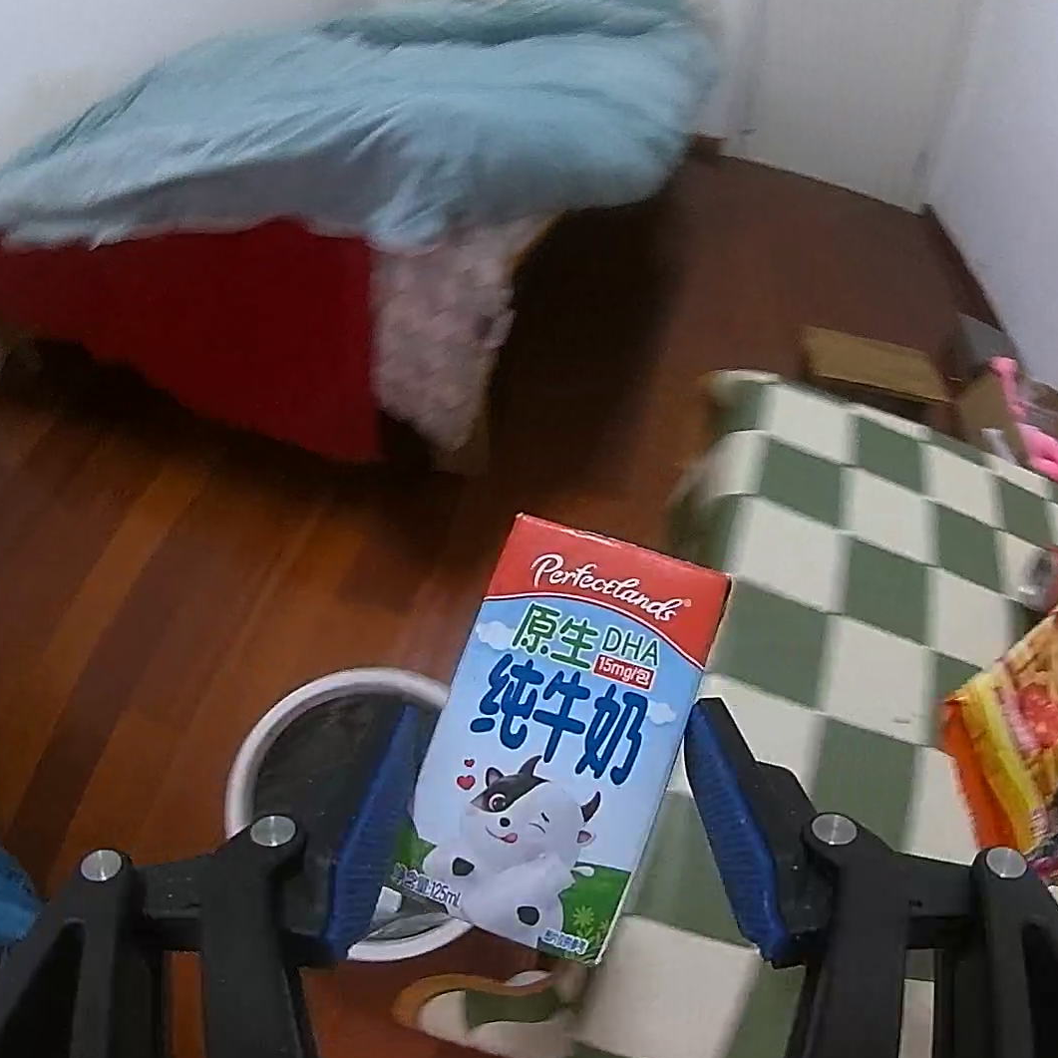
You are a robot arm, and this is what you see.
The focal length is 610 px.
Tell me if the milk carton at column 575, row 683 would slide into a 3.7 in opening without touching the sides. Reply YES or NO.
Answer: YES
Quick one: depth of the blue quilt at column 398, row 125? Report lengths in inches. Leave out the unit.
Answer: 19.5
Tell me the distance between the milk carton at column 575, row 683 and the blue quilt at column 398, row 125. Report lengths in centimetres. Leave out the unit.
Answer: 61.7
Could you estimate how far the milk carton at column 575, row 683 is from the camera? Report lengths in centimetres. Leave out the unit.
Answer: 11.4
